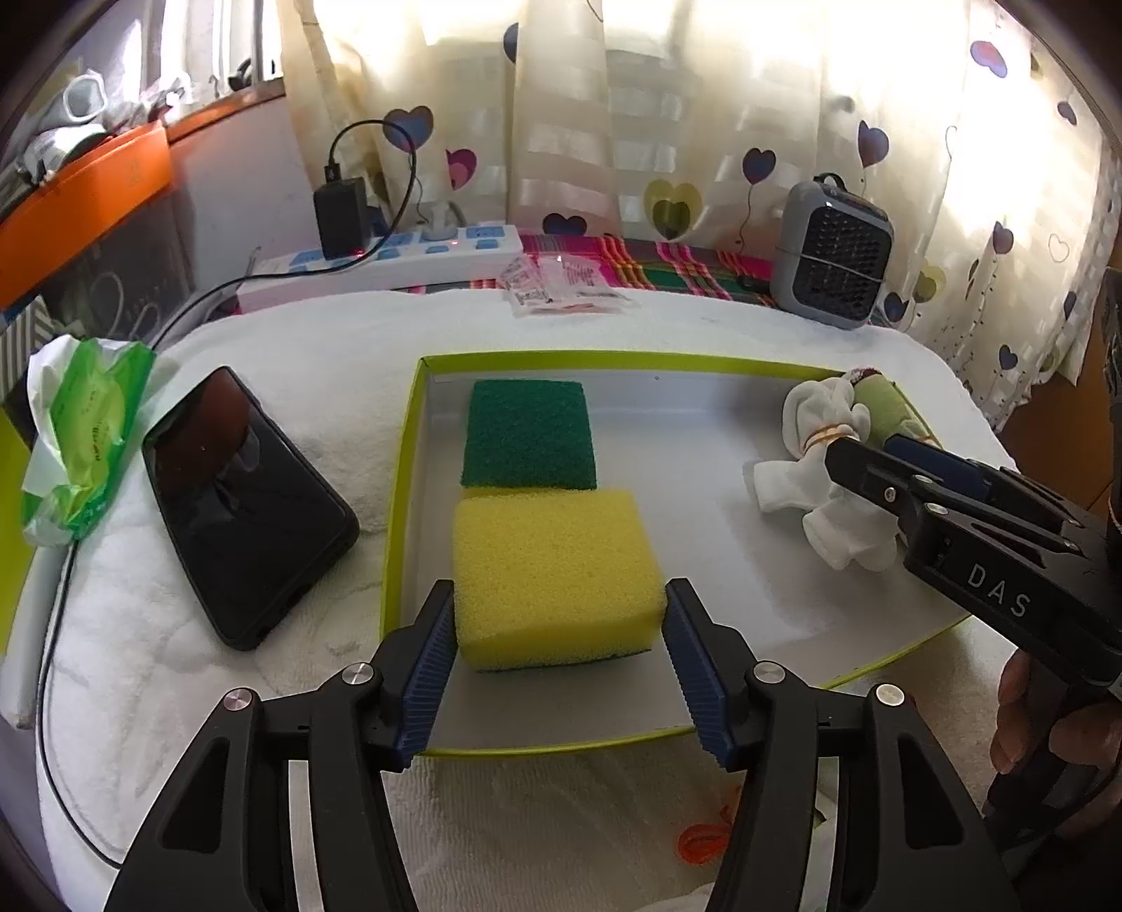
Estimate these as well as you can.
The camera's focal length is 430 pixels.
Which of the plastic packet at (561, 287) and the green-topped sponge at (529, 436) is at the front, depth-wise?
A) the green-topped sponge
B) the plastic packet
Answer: A) the green-topped sponge
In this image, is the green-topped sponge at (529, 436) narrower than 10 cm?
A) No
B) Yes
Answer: B) Yes
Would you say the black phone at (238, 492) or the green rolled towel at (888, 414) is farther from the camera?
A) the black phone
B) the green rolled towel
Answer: B) the green rolled towel
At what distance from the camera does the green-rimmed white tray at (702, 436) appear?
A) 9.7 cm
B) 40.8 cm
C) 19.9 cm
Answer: C) 19.9 cm
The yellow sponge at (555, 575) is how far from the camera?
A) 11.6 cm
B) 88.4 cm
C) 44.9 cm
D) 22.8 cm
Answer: A) 11.6 cm
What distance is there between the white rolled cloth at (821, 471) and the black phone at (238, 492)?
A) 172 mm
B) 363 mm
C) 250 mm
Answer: C) 250 mm
